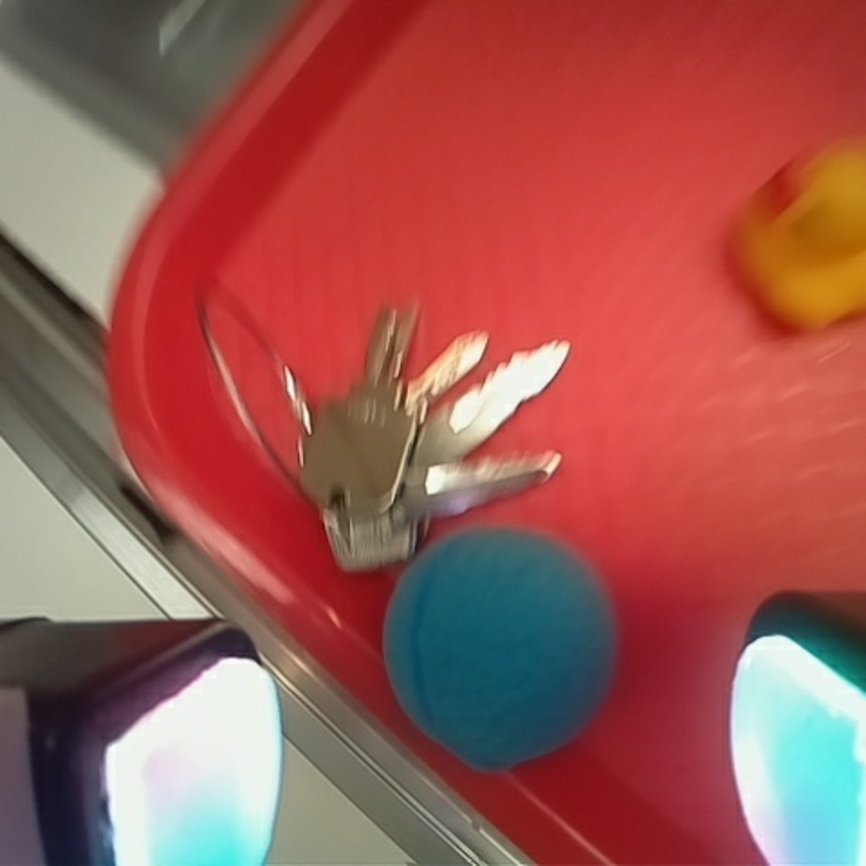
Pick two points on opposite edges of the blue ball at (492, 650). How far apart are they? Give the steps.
Physical size: about 3.8 cm
Edges: (418, 725), (581, 561)
Size in pixels = sqrt((581 - 418)^2 + (725 - 561)^2) = 231 px
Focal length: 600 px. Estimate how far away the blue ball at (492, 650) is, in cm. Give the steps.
Depth = focal length * physical size / size in pixels = 600 * 3.8 / 231 = 9.9 cm
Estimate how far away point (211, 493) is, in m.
0.125
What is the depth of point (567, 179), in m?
0.135
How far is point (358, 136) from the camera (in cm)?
14.7
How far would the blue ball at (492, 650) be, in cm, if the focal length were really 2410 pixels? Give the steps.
Depth = focal length * physical size / size in pixels = 2410 * 3.8 / 231 = 39.6 cm
